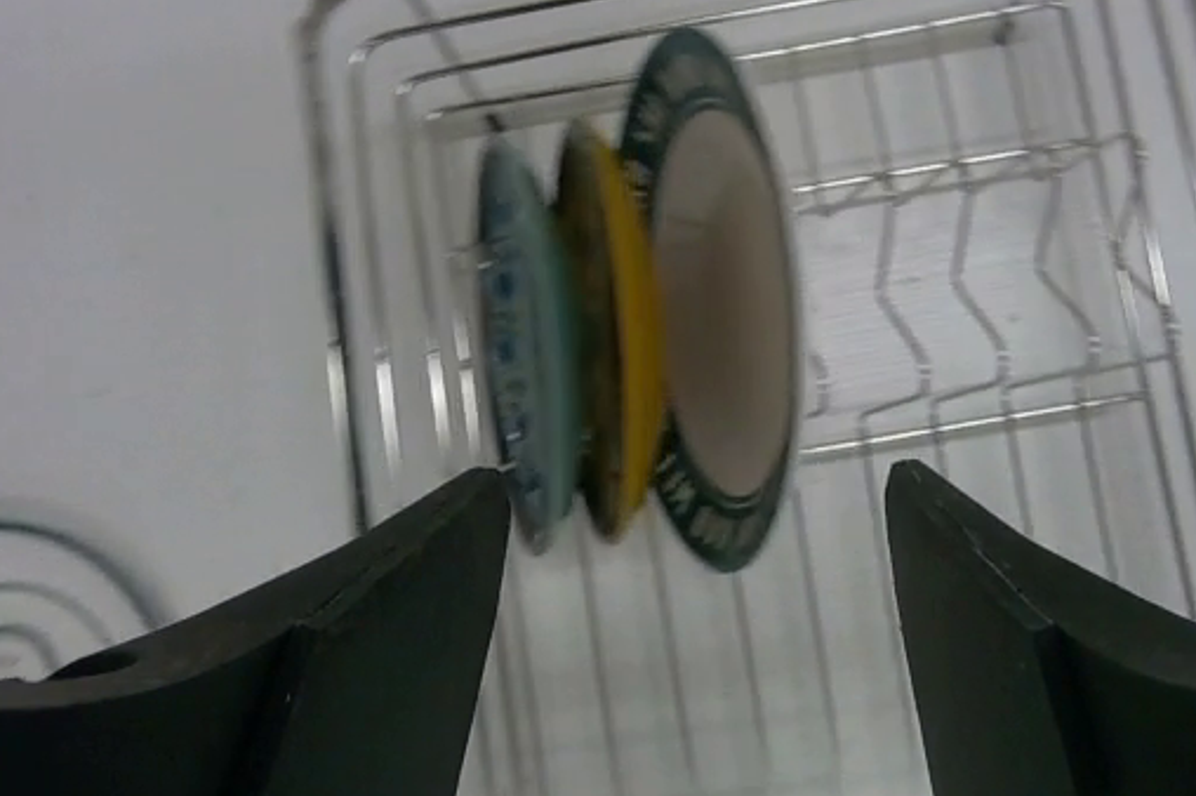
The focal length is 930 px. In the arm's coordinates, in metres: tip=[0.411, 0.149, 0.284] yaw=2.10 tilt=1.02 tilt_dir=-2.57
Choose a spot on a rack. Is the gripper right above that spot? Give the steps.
Rack: at (975, 38)
Spot straight below the gripper: (755, 495)
Gap right in the image ≈ 0.103 m
Gap up in the image ≈ 0.202 m
Image right, in the arm's axes = (cos(yaw), sin(yaw)) = (cos(2.10), sin(2.10)) = (-0.505, 0.863)
Image up, in the arm's axes = (-sin(yaw), cos(yaw)) = (-0.863, -0.505)
Move = gap right × image right + gap up × image up = 0.103 × (-0.505, 0.863) + 0.202 × (-0.863, -0.505) = (-0.226, -0.013) m
Goal = tip + move = (0.411, 0.149) + (-0.226, -0.013) = (0.185, 0.136) m
Length of the move = √((-0.226)² + (-0.013)²) = 0.226 m
Lined up (within 0.02 m)? 0.226 ≥ 0.02, so no
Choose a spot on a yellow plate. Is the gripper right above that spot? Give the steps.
Yellow plate: at (606, 236)
Spot straight below the gripper: (755, 495)
Gap right in the image ≈ -0.038 m
Gap up in the image ≈ 0.074 m
Image right, in the arm's axes = (cos(yaw), sin(yaw)) = (cos(2.10), sin(2.10)) = (-0.505, 0.863)
Image up, in the arm's axes = (-sin(yaw), cos(yaw)) = (-0.863, -0.505)
Move = gap right × image right + gap up × image up = -0.038 × (-0.505, 0.863) + 0.074 × (-0.863, -0.505) = (-0.045, -0.070) m
Goal = tip + move = (0.411, 0.149) + (-0.045, -0.070) = (0.366, 0.079) m
Length of the move = √((-0.045)² + (-0.070)²) = 0.083 m
Lined up (within 0.02 m)? 0.083 ≥ 0.02, so no
